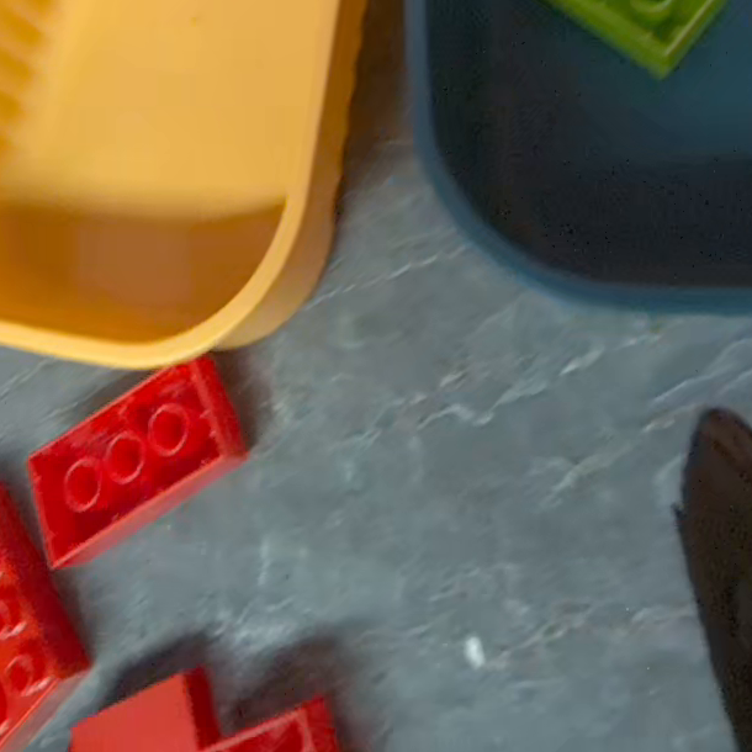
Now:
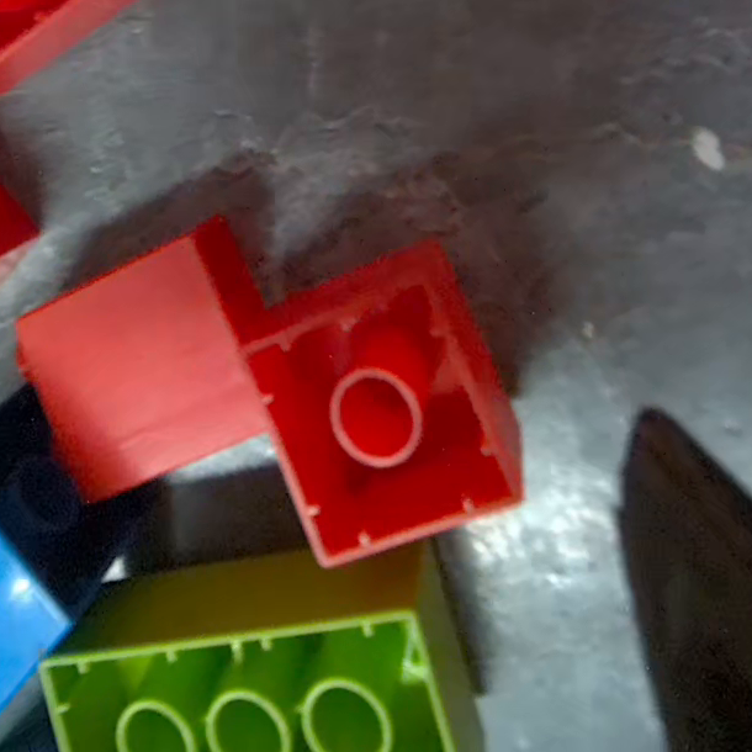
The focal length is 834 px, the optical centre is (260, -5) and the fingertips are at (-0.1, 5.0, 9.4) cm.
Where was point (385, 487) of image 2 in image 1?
out of view
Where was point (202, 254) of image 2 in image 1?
[188, 693]
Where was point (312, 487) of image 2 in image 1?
out of view
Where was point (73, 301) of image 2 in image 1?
[106, 716]
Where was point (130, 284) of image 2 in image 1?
[141, 708]
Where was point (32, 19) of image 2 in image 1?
[111, 518]
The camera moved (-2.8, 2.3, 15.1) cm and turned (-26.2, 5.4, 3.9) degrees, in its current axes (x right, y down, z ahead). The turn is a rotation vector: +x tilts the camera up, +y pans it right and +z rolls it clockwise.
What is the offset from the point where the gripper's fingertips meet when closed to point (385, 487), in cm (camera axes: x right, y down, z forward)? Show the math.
Match in image 1: out of view, so can't triangulate
Depth by eye ≈ 12.3 cm
Right of the camera ≈ 1.8 cm
Down from the camera ≈ 6.8 cm
Offset = (right, down, depth) - fingertips = (1.8, 6.8, 12.3) - (-0.1, 5.0, 9.4) = (1.9, 1.8, 2.9) cm
If I closed now, would that point be between the fingertips? no
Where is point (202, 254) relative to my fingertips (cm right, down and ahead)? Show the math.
Match in image 1: (188, 693)
Lens distortion: small, but non-square pixels can throw off triangulation
Depth by eye ≈ 13.6 cm
Right of the camera ≈ -0.9 cm
Down from the camera ≈ 4.0 cm
Offset = (right, down, depth) - fingertips = (-0.9, 4.0, 13.6) - (-0.1, 5.0, 9.4) = (-0.8, -1.0, 4.2) cm
If I closed now, would that point be between the fingertips? no
